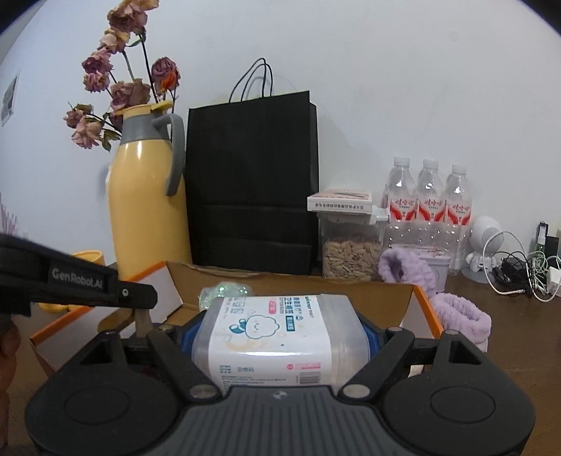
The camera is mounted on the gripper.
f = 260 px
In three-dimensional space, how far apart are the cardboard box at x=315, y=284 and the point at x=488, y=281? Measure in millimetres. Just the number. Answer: 366
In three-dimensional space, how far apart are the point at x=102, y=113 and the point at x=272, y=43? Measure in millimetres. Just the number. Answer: 596
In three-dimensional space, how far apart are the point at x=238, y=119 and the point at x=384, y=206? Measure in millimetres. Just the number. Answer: 330
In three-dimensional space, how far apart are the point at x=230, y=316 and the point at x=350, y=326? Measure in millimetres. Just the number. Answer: 50
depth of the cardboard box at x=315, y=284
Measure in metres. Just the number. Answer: 0.297
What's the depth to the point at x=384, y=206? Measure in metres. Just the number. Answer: 0.488
